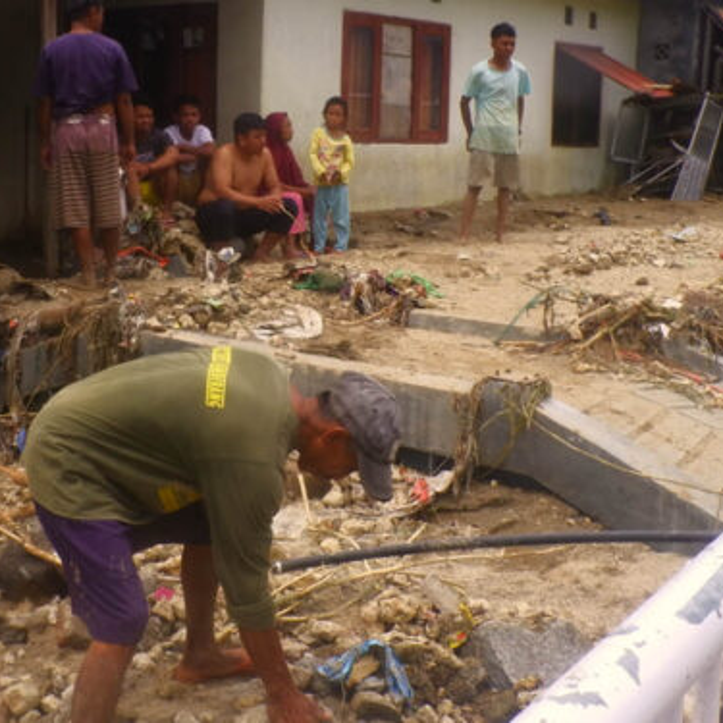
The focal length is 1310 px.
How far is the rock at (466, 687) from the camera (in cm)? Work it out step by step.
Edges: (444, 687), (488, 687)
Real size ≈ 12.6 cm
Size in pixels = 488 − 444 = 44 px
Depth = focal length × real size / size in pixels = 1310 × 12.6 / 44 = 375.1 cm
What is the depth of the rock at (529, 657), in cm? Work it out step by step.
Edges: (468, 648), (590, 646)
Real size ≈ 35.7 cm
Size in pixels = √((590 − 468)² + (648 − 646)²) = 122 px
Depth = focal length × real size / size in pixels = 1310 × 35.7 / 122 = 383.3 cm
